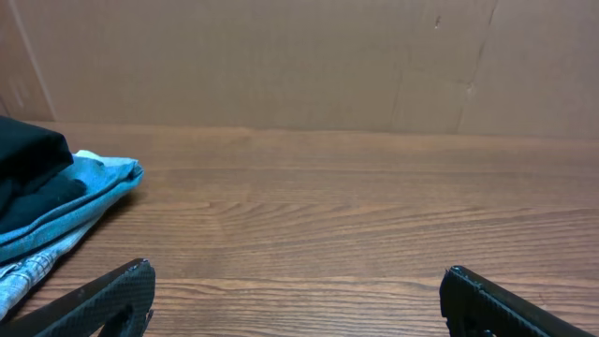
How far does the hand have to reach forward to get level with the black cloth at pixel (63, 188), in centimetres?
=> about 18.8 cm
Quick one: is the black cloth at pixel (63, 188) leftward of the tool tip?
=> yes
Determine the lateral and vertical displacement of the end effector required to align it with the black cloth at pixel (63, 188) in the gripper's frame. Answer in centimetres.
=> left 23.6 cm, then down 7.6 cm
